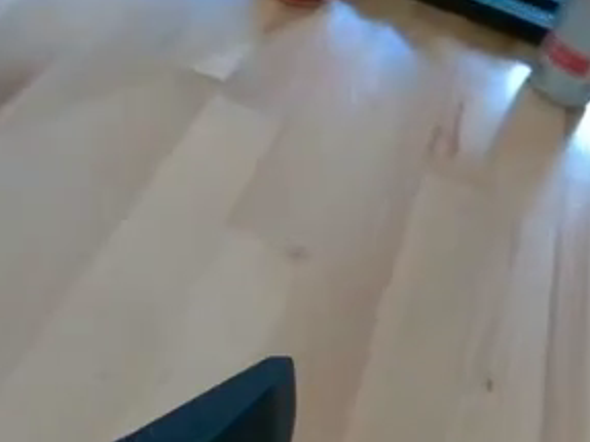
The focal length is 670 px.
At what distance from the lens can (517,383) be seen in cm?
32.7

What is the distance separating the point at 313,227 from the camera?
0.382 meters

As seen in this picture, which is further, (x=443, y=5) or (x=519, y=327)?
(x=443, y=5)

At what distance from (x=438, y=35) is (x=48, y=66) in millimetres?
286

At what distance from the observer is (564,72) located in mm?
483

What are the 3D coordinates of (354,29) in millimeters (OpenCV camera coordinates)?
(48, -147, 524)

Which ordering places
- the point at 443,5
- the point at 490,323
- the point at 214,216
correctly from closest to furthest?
the point at 490,323, the point at 214,216, the point at 443,5

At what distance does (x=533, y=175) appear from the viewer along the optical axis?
0.441 meters

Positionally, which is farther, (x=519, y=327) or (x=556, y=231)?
(x=556, y=231)

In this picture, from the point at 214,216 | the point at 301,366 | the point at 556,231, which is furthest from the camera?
the point at 556,231

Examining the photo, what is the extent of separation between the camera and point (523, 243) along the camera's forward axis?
0.396m

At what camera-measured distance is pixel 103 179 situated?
1.259ft

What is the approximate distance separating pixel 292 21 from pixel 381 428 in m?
0.327

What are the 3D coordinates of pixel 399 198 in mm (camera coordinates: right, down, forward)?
(66, -14, 408)

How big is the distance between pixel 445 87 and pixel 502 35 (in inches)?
4.30

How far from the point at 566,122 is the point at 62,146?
34.7cm

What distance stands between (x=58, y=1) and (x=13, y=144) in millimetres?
141

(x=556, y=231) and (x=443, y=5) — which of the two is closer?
(x=556, y=231)

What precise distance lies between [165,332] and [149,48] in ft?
0.718

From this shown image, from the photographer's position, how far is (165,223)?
1.212 ft

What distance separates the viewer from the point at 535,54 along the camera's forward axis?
1.794ft

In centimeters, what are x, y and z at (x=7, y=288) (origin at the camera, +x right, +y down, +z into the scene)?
(-12.8, 3.2, 33.1)

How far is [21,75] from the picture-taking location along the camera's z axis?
430 millimetres
